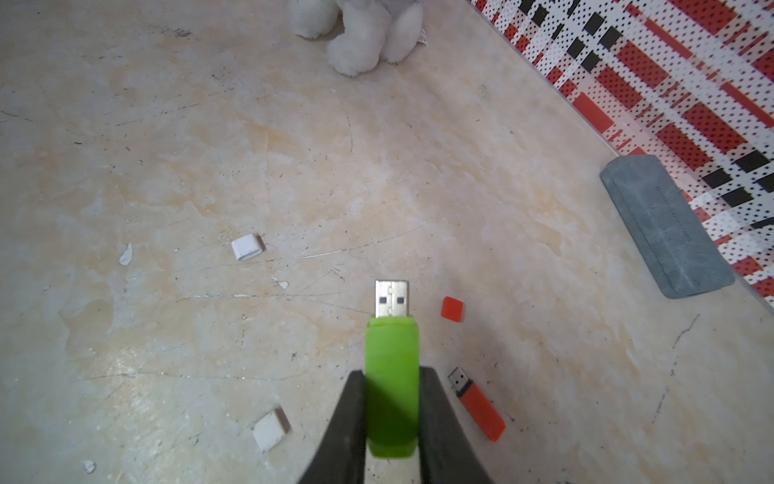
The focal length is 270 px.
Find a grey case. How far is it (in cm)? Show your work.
Pixel: (666, 226)
Opposite edges: (636, 246), (691, 209)
Span in the image = √((691 - 636)² + (246 - 209)²) = 66 px
Physical span ≈ 7.3 cm
Distance from the camera = focal length × physical span / span in the image = 270 × 7.3 / 66 = 29.9 cm
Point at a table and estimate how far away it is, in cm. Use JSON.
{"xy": [167, 167], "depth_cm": 24.5}
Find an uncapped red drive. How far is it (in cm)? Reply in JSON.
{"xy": [477, 403], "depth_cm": 21.2}
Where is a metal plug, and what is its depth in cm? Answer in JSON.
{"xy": [391, 298], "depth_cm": 10.1}
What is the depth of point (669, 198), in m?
0.32
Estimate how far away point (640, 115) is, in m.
0.39
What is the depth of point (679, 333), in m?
0.28
